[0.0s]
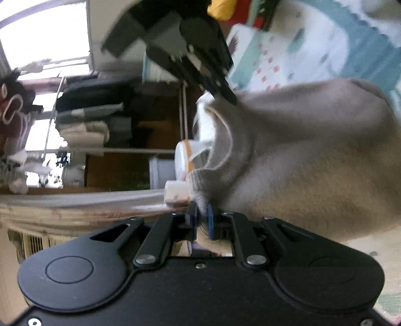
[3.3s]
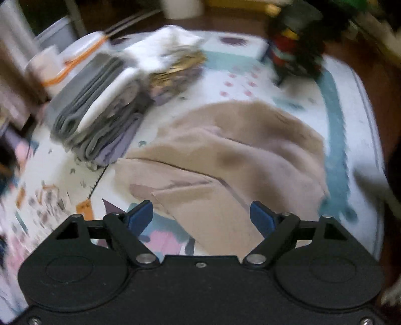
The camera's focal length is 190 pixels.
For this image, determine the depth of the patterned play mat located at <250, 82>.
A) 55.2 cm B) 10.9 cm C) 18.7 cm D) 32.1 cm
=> A)
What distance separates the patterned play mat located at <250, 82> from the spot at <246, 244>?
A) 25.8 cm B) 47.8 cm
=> B)
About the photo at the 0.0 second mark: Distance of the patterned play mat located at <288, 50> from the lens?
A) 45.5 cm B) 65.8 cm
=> A)
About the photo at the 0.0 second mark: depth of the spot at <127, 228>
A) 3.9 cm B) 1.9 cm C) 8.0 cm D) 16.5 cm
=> C)
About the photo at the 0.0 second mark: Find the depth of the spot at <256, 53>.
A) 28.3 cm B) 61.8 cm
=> B)
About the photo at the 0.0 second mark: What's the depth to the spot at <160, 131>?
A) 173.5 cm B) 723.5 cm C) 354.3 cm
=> A)
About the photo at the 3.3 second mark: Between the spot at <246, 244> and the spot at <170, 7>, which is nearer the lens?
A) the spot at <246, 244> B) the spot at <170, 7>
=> A)
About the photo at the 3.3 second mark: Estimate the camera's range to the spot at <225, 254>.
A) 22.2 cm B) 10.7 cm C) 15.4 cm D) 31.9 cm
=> D)
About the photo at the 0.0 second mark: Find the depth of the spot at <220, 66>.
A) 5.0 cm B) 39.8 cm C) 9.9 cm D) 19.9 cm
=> D)
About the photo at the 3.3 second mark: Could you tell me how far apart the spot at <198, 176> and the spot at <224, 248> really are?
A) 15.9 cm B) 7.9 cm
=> A)
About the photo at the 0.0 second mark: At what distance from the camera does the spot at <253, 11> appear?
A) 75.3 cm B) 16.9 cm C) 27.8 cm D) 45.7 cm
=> D)
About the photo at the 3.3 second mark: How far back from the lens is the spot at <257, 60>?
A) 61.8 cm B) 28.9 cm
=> A)
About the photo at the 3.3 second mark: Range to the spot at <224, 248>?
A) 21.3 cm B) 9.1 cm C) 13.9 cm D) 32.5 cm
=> D)
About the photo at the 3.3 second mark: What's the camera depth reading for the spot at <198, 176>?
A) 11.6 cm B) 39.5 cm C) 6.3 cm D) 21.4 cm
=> B)
